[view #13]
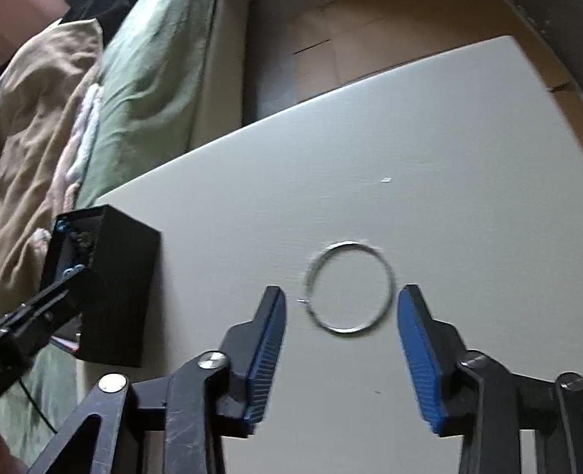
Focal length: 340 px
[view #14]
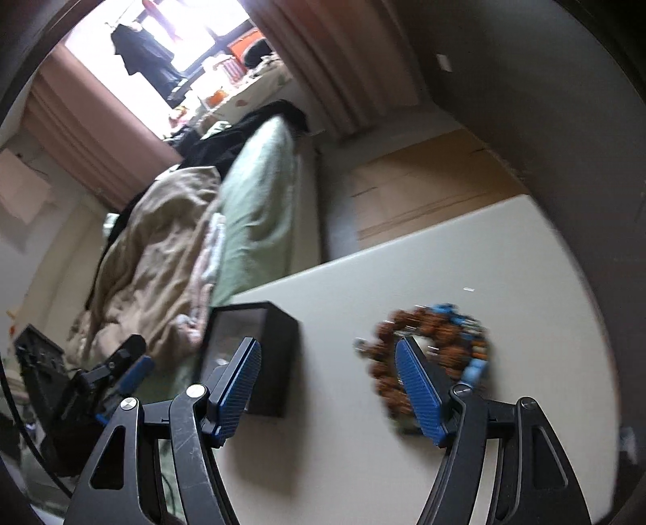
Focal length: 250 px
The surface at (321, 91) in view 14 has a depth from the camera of 42.9 inches.
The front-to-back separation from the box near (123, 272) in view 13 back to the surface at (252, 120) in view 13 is 27.6 inches.
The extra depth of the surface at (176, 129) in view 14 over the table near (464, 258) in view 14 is 56.6 inches.
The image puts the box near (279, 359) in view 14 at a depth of 9.6 inches.
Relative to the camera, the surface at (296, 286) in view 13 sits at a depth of 7.8 inches.
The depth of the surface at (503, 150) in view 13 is 6.2 inches.
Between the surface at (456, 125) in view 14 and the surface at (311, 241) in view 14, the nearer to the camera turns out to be the surface at (311, 241) in view 14.
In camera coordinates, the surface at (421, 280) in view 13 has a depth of 6.4 inches.
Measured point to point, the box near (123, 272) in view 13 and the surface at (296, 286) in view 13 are 5.3 inches apart.
